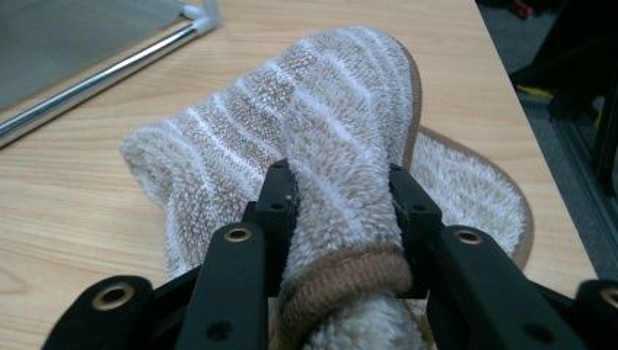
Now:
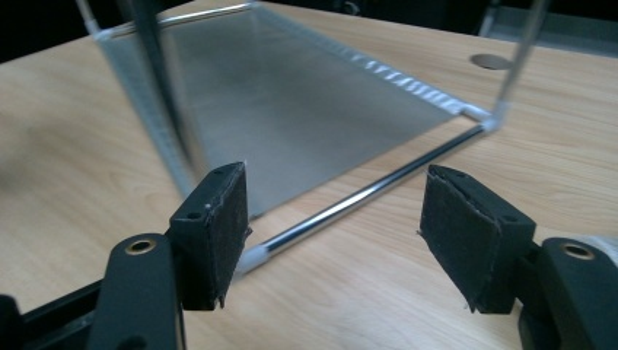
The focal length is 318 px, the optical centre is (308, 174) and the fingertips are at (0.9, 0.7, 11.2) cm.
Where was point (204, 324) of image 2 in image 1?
out of view
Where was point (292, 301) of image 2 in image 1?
out of view
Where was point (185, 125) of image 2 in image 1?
out of view
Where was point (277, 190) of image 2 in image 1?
out of view
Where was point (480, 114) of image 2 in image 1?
[195, 13]
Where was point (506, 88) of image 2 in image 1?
out of view
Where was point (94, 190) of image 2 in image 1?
out of view
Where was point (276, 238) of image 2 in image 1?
out of view
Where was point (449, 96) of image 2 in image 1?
[169, 1]
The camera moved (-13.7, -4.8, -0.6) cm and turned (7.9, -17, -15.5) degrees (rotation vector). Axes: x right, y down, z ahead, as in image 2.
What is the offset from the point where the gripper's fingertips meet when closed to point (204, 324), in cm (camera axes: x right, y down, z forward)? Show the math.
In image 1: out of view, so can't triangulate
Depth by eye ≈ 16.4 cm
Right of the camera = (x - centre x) · depth / focal length = (204 - 308) · 16.4 / 318 = -5.4 cm
Down from the camera = (y - centre y) · depth / focal length = (324 - 174) · 16.4 / 318 = 7.7 cm
Offset = (right, down, depth) - fingertips = (-5.4, 7.7, 16.4) - (0.9, 0.7, 11.2) = (-6.3, 7.0, 5.2) cm
Between the fingers? no
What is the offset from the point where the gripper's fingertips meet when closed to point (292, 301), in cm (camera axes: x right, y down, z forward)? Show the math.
In image 1: out of view, so can't triangulate
Depth by eye ≈ 17.3 cm
Right of the camera = (x - centre x) · depth / focal length = (292 - 308) · 17.3 / 318 = -0.9 cm
Down from the camera = (y - centre y) · depth / focal length = (301 - 174) · 17.3 / 318 = 6.9 cm
Offset = (right, down, depth) - fingertips = (-0.9, 6.9, 17.3) - (0.9, 0.7, 11.2) = (-1.8, 6.2, 6.1) cm
Between the fingers? no
